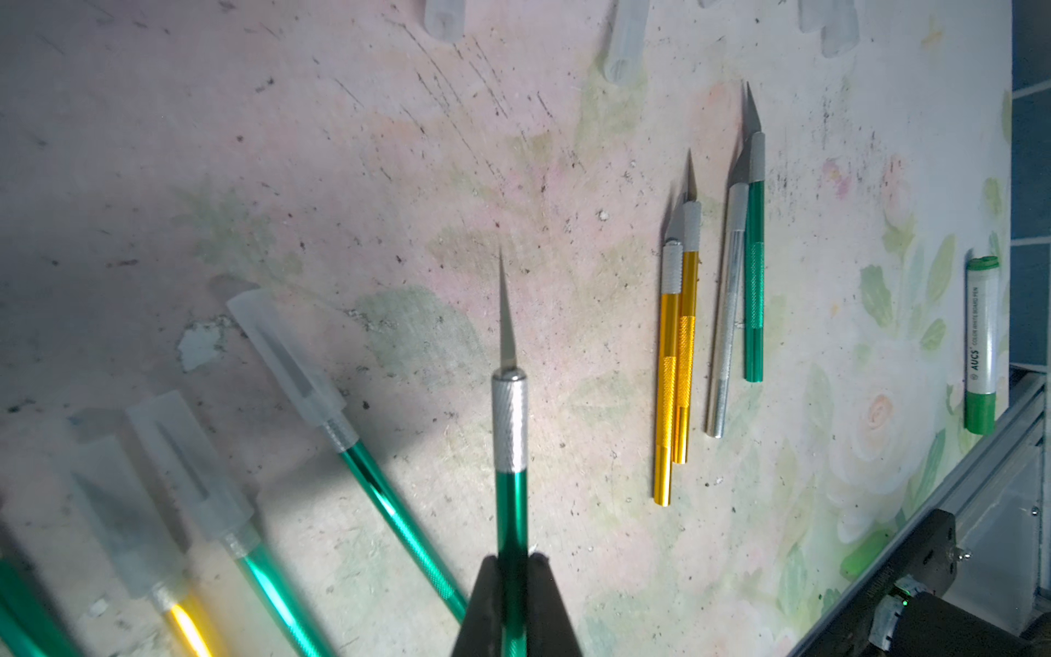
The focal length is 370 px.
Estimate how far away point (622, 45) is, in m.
0.142
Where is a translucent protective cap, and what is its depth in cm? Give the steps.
Location: (177, 443)
Edges: (149, 399), (232, 532)
Size in the image = √((232 - 149)² + (532 - 399)²) = 157 px
Physical size ≈ 4.1 cm
Distance from the camera = focal length · physical size / size in the image = 370 · 4.1 / 157 = 9.7 cm
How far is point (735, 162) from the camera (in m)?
0.172
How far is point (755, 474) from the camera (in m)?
0.207
